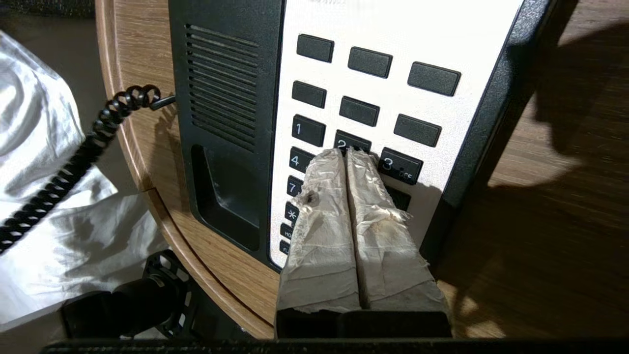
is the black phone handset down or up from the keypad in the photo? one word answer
Up.

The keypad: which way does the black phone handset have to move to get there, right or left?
Right.

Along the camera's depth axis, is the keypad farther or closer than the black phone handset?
Closer.

